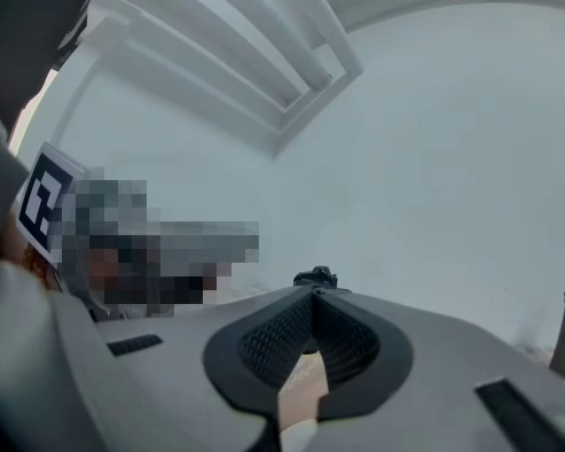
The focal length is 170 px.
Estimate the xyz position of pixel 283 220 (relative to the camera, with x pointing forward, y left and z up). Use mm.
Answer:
(820, -5, 24)

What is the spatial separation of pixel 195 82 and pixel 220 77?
0.449ft

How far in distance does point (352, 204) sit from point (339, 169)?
16.2cm

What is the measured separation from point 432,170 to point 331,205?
1.260 ft

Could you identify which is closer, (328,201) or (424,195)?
(424,195)

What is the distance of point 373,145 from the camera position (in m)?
0.54

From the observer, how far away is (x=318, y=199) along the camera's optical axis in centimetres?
69.8

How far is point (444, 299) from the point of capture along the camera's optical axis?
1.156ft

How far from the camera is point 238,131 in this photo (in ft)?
2.56

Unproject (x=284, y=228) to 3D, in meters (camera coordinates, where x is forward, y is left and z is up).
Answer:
(0.810, -0.010, -0.014)

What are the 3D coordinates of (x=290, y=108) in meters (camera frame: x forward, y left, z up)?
(0.887, -0.027, 0.695)

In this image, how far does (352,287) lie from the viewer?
561 millimetres

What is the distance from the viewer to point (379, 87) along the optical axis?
20.72 inches

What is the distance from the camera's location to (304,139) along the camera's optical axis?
2.577ft

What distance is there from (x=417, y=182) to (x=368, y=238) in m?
0.25

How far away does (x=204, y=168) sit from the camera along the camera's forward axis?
0.71m

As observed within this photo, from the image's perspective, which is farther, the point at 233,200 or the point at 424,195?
the point at 233,200

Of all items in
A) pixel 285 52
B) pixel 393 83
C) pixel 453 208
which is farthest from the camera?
pixel 285 52

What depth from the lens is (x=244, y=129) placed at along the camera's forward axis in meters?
0.80

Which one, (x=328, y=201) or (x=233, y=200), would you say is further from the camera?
(x=233, y=200)

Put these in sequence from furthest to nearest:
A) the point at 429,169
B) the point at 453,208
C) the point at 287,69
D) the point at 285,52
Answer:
1. the point at 287,69
2. the point at 285,52
3. the point at 429,169
4. the point at 453,208

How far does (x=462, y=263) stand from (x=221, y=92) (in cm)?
116.3

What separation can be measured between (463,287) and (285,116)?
1133mm
